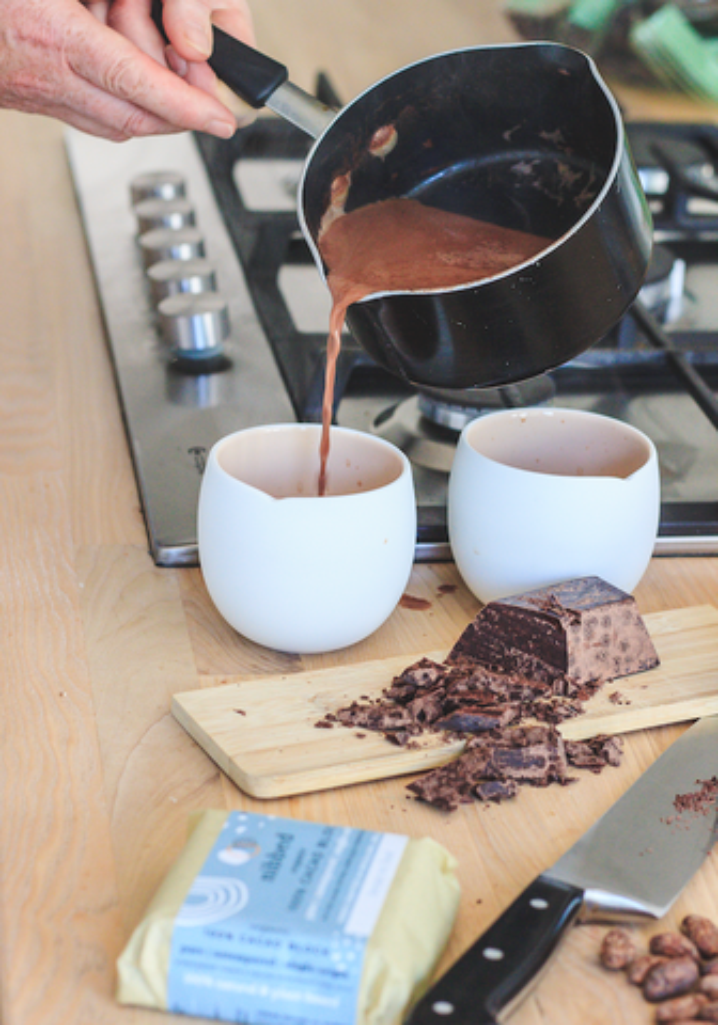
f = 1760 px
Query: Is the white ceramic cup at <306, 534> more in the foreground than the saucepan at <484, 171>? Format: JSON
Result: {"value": true}
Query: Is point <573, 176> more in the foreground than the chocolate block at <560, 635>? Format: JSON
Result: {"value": false}
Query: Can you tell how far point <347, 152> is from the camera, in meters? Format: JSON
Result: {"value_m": 0.752}
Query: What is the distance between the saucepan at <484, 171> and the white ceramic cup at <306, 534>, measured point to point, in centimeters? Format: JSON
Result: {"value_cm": 21.7}
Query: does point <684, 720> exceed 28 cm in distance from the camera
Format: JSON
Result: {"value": true}
